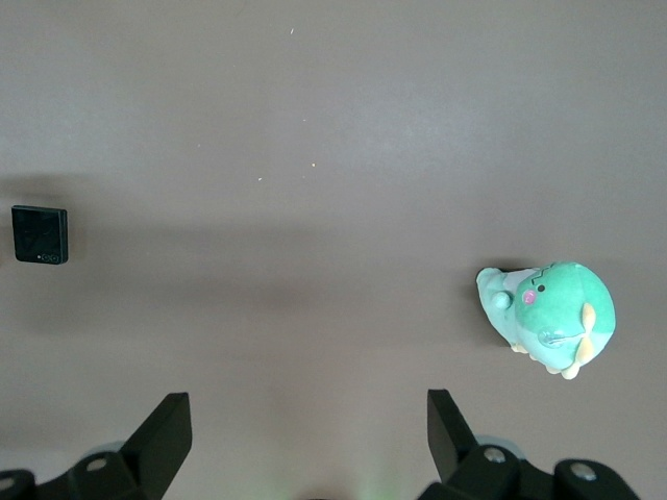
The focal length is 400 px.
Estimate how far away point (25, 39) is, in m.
0.556
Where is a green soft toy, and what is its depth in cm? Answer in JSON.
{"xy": [554, 315], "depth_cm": 43.7}
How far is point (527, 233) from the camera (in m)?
0.590
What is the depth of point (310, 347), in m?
0.633
